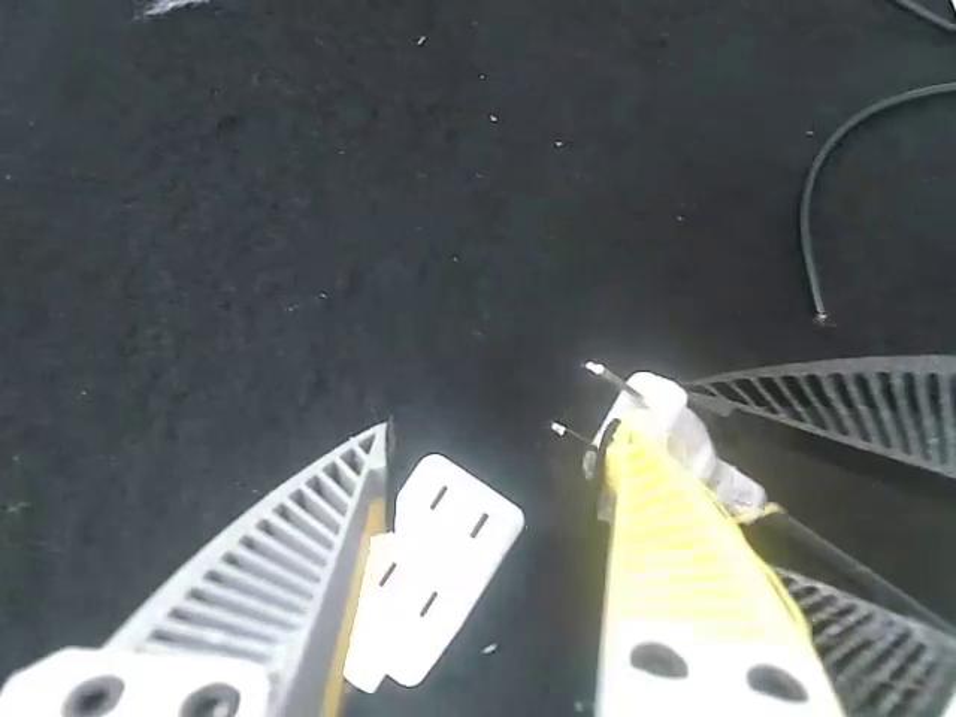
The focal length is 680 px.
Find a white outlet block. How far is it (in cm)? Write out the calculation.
Pixel: (427, 572)
Edges: (352, 683), (478, 482)
Apparent size = √((478 - 352)² + (683 - 482)²) = 237 px
Physical size ≈ 5.7 cm
Distance = focal length · physical size / apparent size = 680 · 5.7 / 237 = 16.4 cm
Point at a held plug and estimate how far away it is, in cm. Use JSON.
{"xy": [657, 411], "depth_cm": 12.9}
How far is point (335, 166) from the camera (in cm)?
22.3
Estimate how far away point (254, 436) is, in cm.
19.2
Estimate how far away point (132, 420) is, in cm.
19.4
